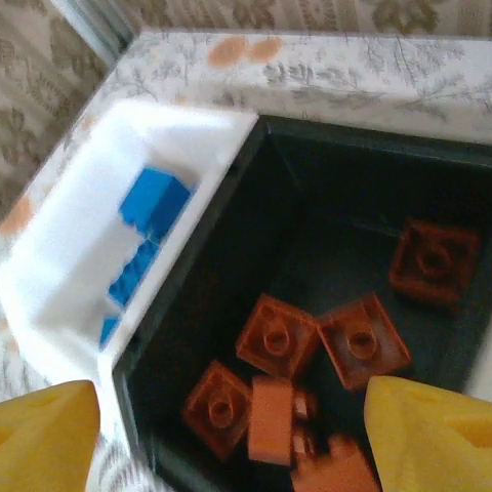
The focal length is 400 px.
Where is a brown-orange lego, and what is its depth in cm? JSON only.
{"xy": [278, 342], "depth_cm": 20.1}
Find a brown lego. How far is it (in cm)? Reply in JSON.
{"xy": [364, 345], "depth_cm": 18.1}
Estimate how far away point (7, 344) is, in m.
0.327
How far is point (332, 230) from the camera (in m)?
0.237
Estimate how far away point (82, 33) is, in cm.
48.3
